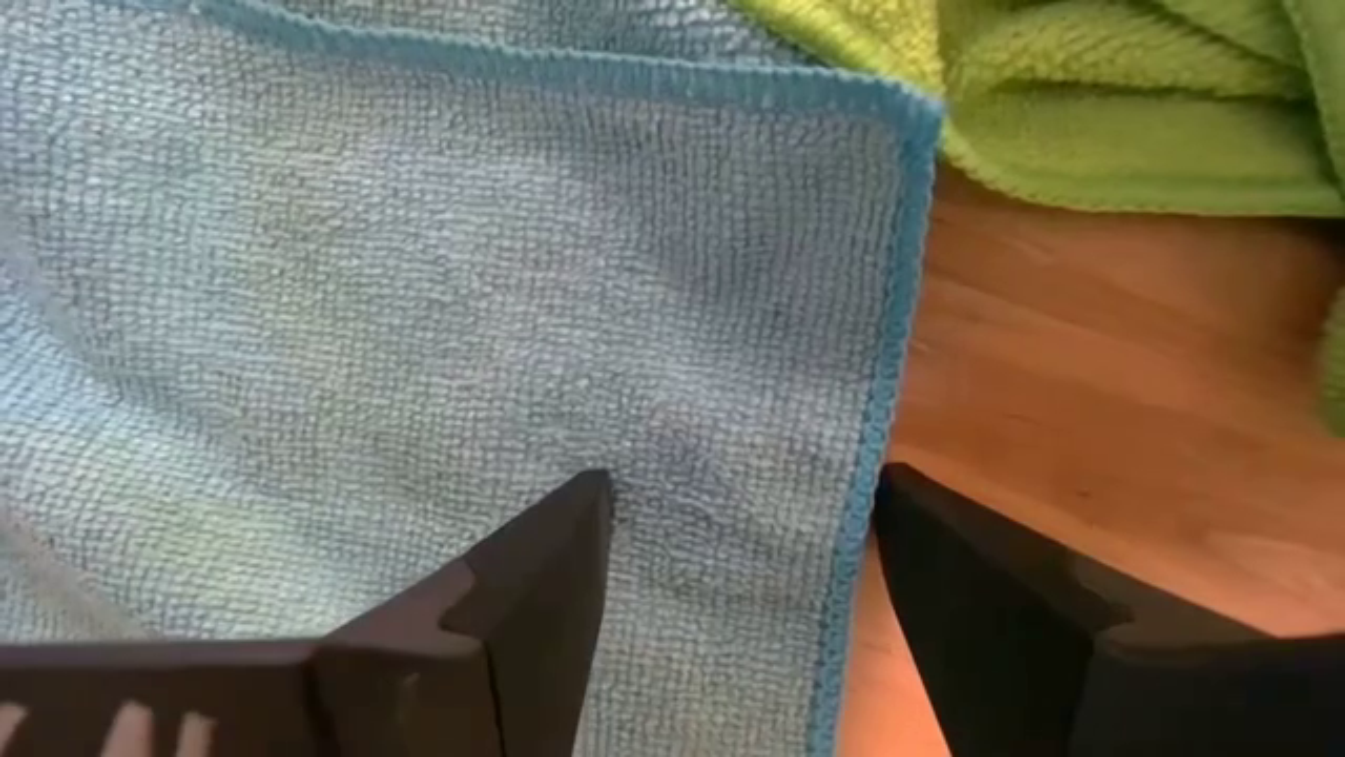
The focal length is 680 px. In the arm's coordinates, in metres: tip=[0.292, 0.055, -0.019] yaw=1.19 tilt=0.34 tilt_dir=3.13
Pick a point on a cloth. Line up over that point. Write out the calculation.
Cloth: at (423, 270)
Where the gripper would land: (749, 497)
Offset right in the image: about -0.050 m
Offset up in the image: about 0.036 m
Image right, in the arm's axes = (cos(yaw), sin(yaw)) = (cos(1.19), sin(1.19)) = (0.372, 0.928)
Image up, in the arm's axes = (-sin(yaw), cos(yaw)) = (-0.928, 0.372)
Move = offset right * image right + offset up * image up = -0.050 * (0.372, 0.928) + 0.036 * (-0.928, 0.372) = (-0.052, -0.033) m
Target = tip + move = (0.292, 0.055) + (-0.052, -0.033) = (0.240, 0.022) m
Length of the move = sqrt((-0.052)^2 + (-0.033)^2) = 0.062 m
Lined up before moving (within 0.02 m)? 0.062 >= 0.02, so no
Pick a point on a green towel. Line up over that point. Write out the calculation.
Green towel: at (1146, 106)
Where the gripper would land: (749, 497)
Offset right in the image: about 0.056 m
Offset up in the image: about 0.058 m
Image right, in the arm's axes = (cos(yaw), sin(yaw)) = (cos(1.19), sin(1.19)) = (0.372, 0.928)
Image up, in the arm's axes = (-sin(yaw), cos(yaw)) = (-0.928, 0.372)
Move = offset right * image right + offset up * image up = 0.056 * (0.372, 0.928) + 0.058 * (-0.928, 0.372) = (-0.033, 0.074) m
Target = tip + move = (0.292, 0.055) + (-0.033, 0.074) = (0.259, 0.129) m
Length of the move = sqrt((-0.033)^2 + 0.074^2) = 0.081 m
Lined up before moving (within 0.02 m)? 0.081 >= 0.02, so no
